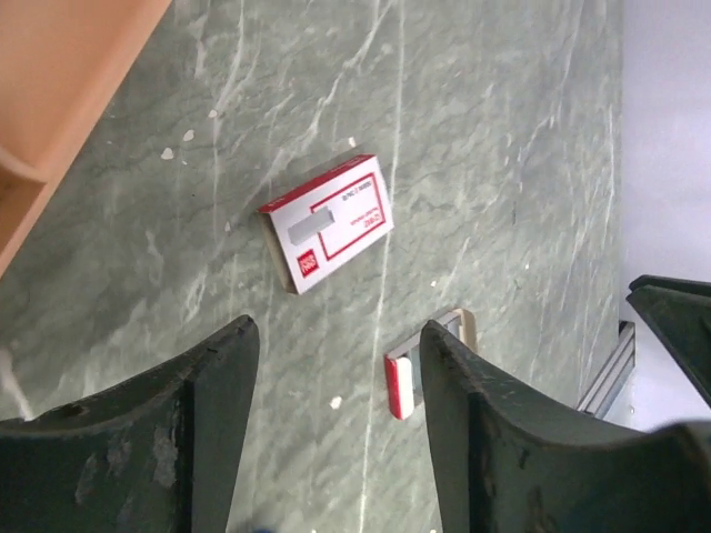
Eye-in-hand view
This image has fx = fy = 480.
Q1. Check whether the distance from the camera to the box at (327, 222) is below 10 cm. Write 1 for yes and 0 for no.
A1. 0

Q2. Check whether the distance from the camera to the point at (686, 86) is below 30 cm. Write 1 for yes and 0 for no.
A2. 0

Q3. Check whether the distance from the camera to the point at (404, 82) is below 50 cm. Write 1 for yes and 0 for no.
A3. 1

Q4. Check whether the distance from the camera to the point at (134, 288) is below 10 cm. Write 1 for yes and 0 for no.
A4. 0

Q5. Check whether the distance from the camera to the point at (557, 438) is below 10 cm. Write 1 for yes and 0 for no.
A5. 1

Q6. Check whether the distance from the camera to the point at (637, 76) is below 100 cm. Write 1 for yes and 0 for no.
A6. 1

